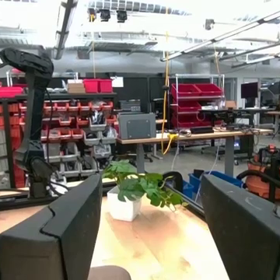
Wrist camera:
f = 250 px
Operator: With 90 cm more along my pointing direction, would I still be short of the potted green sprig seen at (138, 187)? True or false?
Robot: False.
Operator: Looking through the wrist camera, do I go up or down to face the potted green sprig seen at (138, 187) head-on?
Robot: down
